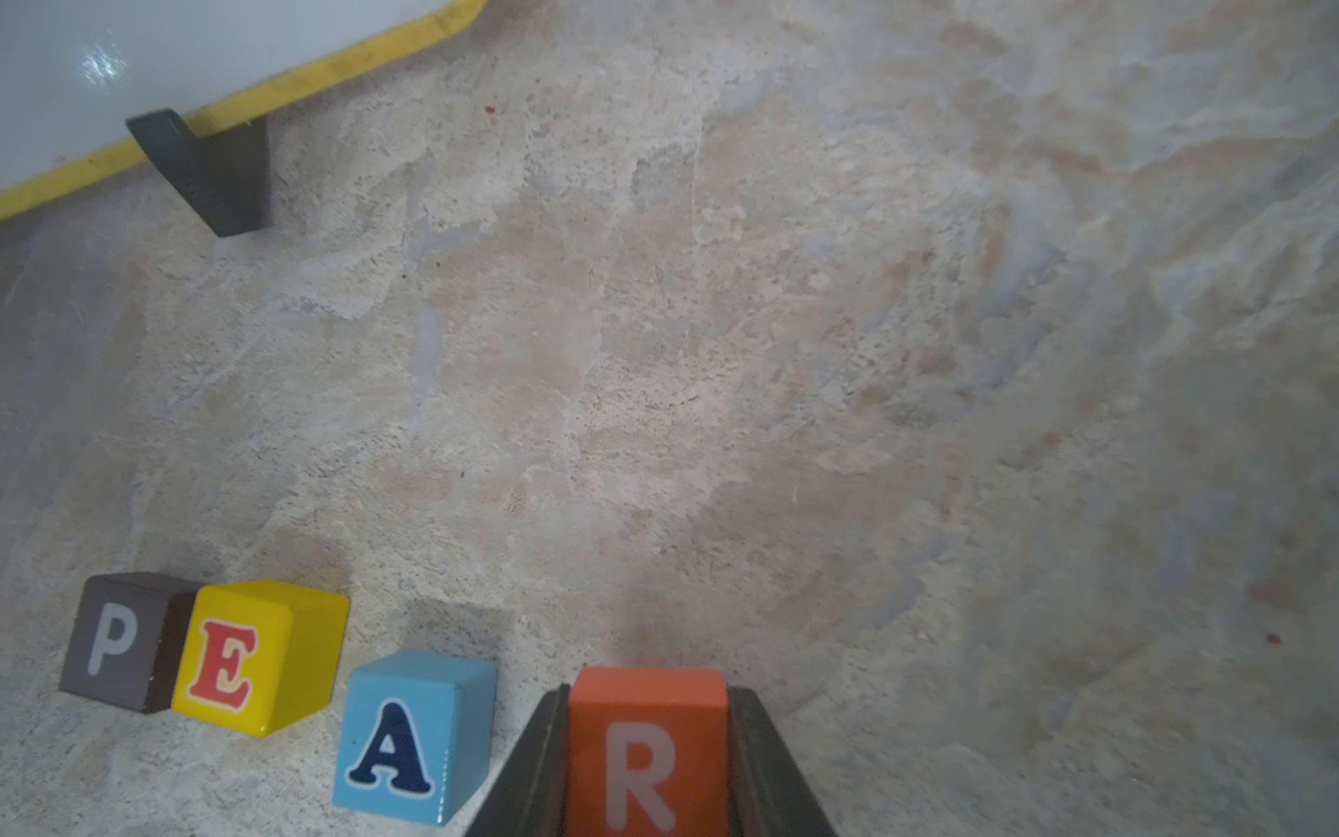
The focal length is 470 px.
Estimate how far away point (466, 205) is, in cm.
15.1
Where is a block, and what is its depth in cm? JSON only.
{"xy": [415, 742], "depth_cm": 11.0}
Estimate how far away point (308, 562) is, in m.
0.14
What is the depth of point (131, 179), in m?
0.17
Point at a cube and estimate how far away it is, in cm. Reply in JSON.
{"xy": [123, 655], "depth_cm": 13.0}
